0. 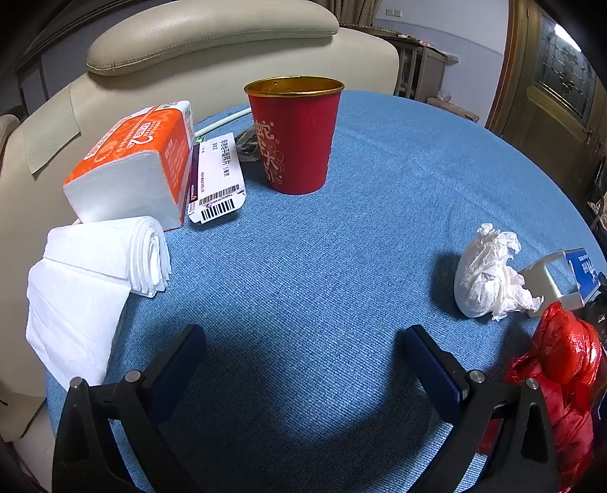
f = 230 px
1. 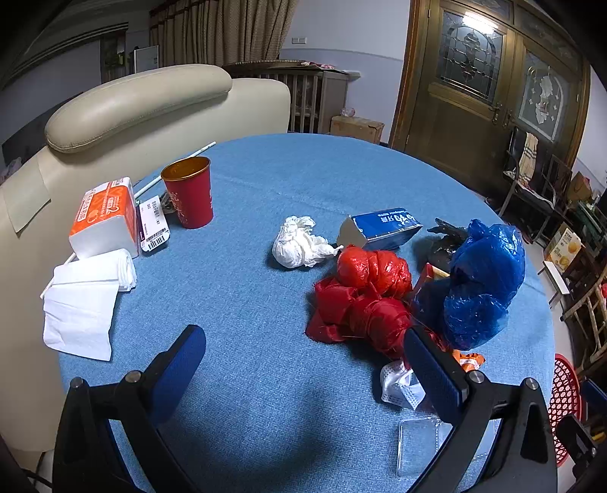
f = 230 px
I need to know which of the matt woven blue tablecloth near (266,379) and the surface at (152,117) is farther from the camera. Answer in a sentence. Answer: Of the matt woven blue tablecloth near (266,379) and the surface at (152,117), the one farther from the camera is the surface at (152,117).
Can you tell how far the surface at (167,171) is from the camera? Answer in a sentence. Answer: The z-distance from the camera to the surface at (167,171) is 10.3 inches.
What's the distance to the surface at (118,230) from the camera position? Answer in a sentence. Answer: The z-distance from the camera to the surface at (118,230) is 8.5 inches.
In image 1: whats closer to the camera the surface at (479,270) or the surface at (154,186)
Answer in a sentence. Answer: Weighing the surface at (479,270) against the surface at (154,186) for camera distance, the nearer is the surface at (479,270).
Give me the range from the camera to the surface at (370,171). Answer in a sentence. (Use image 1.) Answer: The image puts the surface at (370,171) at a depth of 18.6 inches.
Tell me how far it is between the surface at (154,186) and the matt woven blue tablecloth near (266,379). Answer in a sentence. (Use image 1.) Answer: The Euclidean distance from the surface at (154,186) to the matt woven blue tablecloth near (266,379) measures 17.0 inches.
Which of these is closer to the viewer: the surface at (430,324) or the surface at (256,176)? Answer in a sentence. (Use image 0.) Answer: Comparing how far the surface at (430,324) and the surface at (256,176) are from the camera, the nearer is the surface at (430,324).
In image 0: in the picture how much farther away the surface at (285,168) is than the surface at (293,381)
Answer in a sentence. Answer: The distance from the camera to the surface at (285,168) exceeds that to the surface at (293,381) by 2.3 inches.
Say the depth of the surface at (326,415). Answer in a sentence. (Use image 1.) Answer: The z-distance from the camera to the surface at (326,415) is 6.0 inches.
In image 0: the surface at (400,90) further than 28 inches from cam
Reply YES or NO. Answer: YES.
